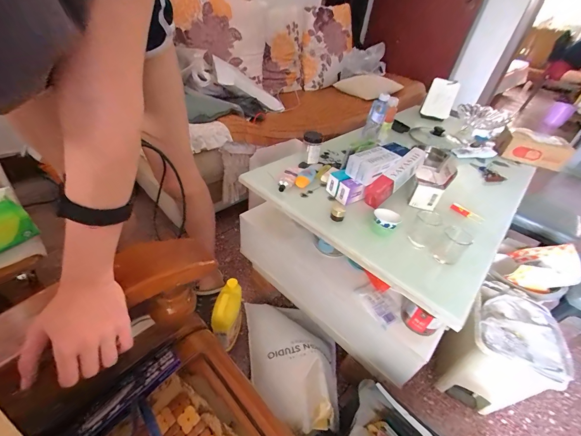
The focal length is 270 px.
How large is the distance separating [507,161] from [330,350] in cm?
91.1

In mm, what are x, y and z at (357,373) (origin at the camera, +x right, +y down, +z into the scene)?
(190, 445, 776)

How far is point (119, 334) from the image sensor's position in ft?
1.154

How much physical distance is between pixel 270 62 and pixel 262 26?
23.5 cm

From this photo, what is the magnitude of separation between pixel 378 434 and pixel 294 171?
66.6 cm

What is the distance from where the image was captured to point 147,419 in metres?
0.426

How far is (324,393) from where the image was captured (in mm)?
589

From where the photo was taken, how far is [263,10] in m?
1.397

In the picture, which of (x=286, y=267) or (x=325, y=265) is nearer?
(x=325, y=265)

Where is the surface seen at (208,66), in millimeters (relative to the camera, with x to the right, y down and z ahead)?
(-382, -707, 1272)

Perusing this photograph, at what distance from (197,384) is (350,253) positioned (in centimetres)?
37.8

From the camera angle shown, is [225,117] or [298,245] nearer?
[298,245]

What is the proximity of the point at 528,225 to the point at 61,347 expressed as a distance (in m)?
1.480

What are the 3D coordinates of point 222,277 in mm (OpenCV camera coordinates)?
(-257, 225, 1021)

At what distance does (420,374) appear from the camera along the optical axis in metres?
0.850

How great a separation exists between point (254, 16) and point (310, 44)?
464 millimetres

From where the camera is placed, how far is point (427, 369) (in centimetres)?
84.2

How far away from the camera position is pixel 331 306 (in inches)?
28.06

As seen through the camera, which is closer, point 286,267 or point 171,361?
point 171,361

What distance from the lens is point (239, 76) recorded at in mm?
1363

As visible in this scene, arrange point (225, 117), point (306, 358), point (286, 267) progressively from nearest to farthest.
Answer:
point (306, 358) < point (286, 267) < point (225, 117)

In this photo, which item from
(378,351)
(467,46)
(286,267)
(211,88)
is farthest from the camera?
(467,46)

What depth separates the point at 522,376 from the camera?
2.085 feet
